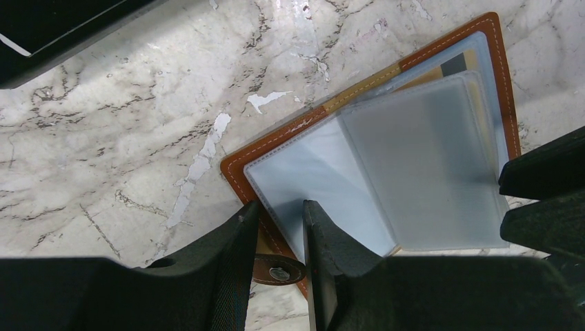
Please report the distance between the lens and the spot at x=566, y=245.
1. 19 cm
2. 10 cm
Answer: 2
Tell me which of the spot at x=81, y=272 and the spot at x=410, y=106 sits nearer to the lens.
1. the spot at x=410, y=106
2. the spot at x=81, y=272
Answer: 2
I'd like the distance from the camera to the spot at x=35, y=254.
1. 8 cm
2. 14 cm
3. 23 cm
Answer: 2
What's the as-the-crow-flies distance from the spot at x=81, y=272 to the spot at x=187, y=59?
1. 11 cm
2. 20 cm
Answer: 1
